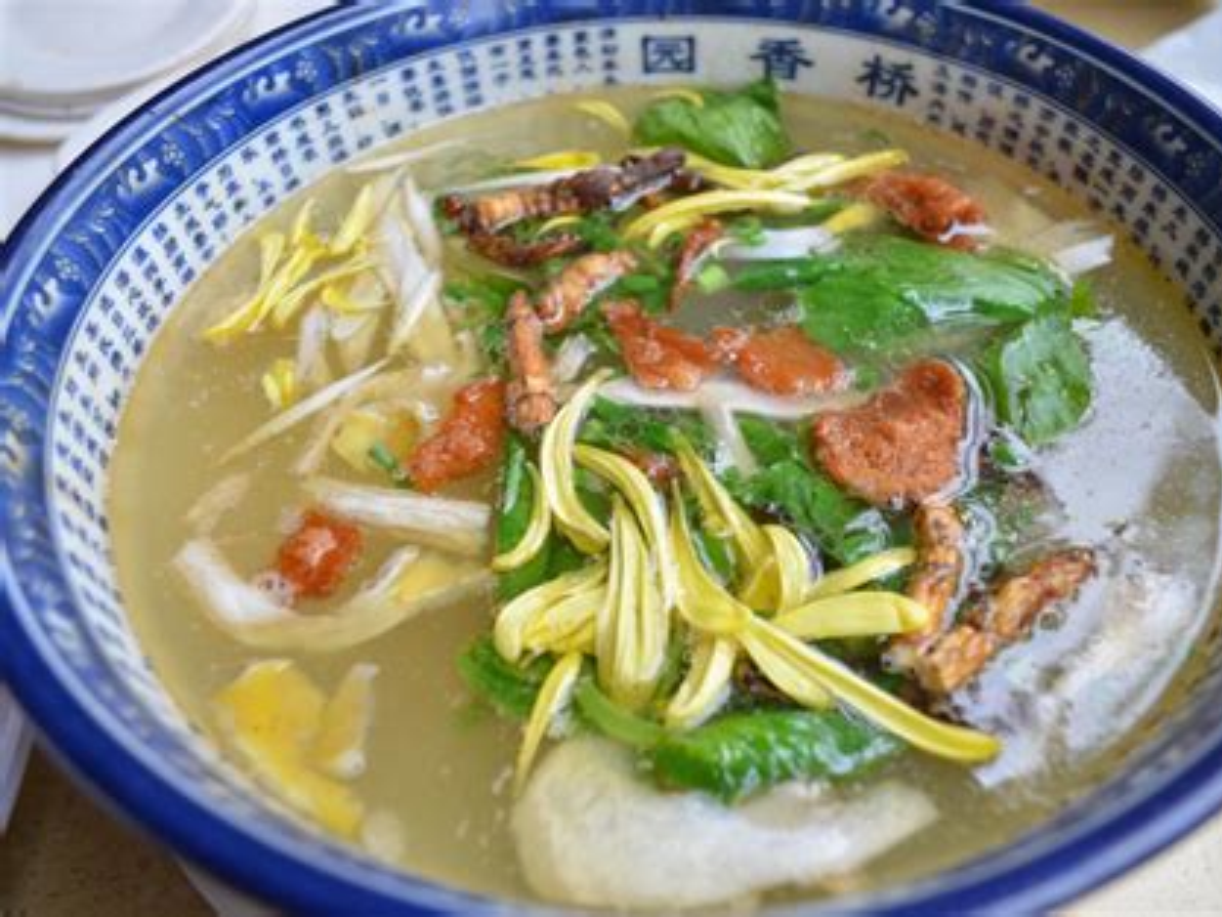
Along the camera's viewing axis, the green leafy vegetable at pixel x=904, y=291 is 0.442 m out.
